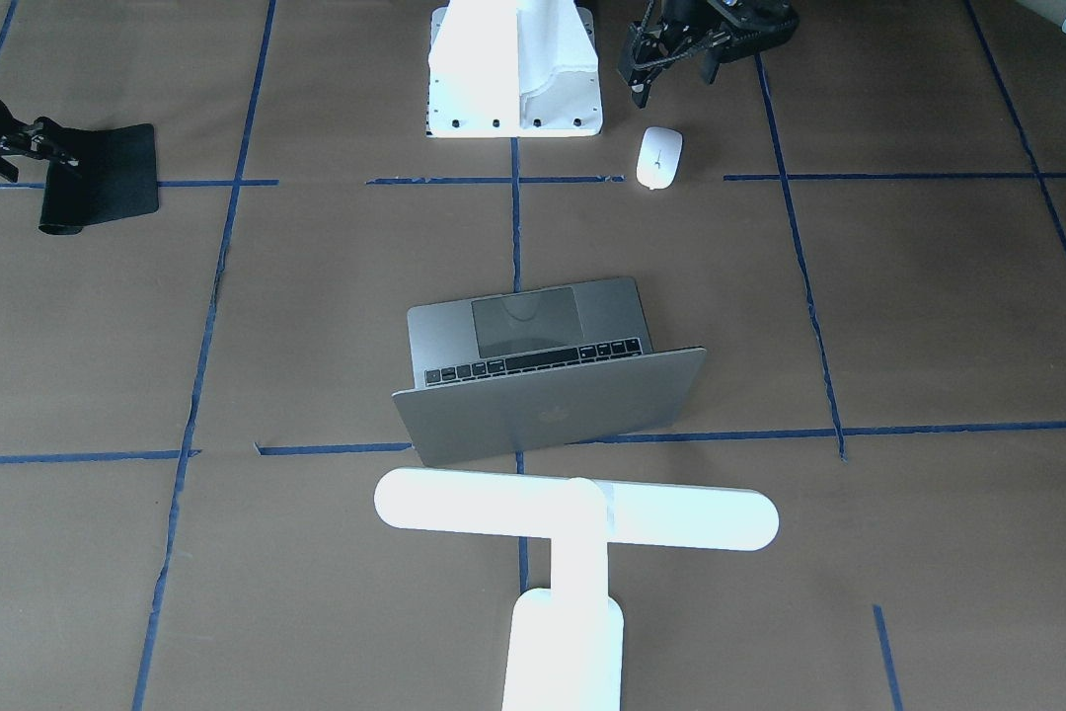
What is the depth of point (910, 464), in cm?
84.5
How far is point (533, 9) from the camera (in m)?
0.91
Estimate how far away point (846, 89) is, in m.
1.11
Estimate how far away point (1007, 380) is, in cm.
90.3
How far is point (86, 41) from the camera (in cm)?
107.0
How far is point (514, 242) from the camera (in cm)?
95.7
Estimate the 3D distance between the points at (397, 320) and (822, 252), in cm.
60.0
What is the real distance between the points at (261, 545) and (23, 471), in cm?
29.9
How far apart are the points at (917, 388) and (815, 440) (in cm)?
16.3
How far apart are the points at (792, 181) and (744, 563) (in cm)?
56.8
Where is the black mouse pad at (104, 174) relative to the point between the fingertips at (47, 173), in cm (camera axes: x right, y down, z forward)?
4.0, -1.3, 5.2
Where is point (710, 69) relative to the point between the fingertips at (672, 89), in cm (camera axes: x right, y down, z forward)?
4.2, -2.0, -0.5
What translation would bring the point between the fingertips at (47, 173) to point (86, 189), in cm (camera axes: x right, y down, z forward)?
2.2, 1.1, 4.2
